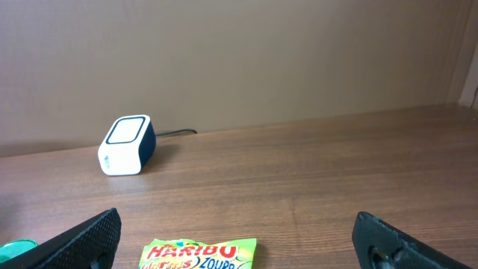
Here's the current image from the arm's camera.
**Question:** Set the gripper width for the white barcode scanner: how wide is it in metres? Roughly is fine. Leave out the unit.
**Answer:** 0.11

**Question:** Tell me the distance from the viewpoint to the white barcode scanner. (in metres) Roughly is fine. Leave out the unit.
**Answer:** 0.48

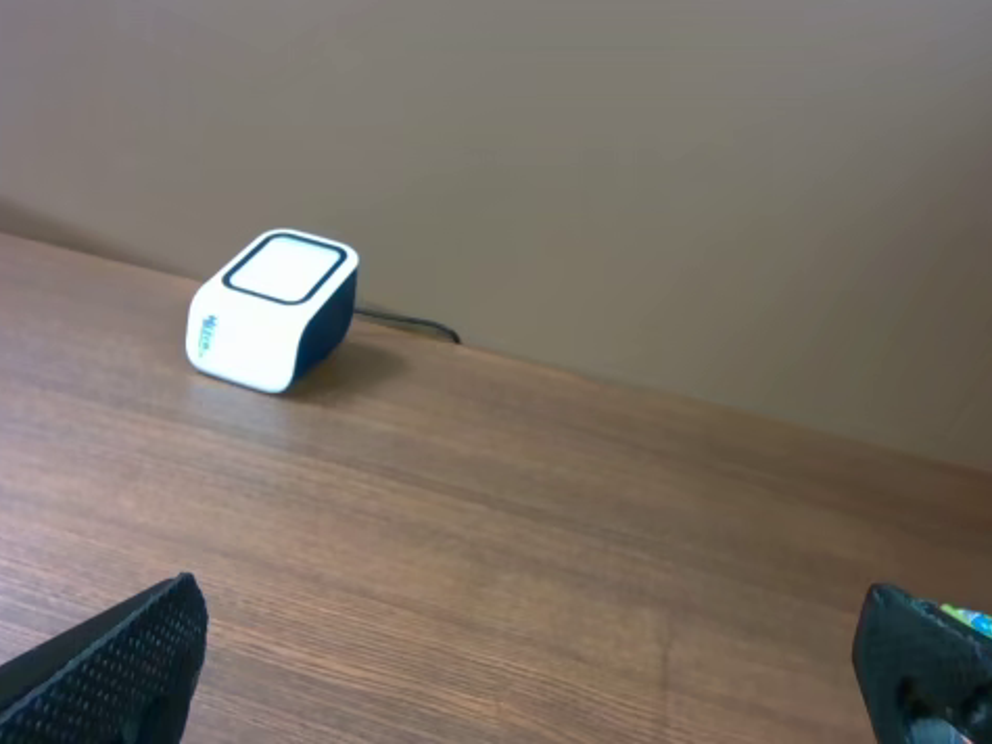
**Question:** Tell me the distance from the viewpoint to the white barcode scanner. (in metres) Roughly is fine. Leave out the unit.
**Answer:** 0.48

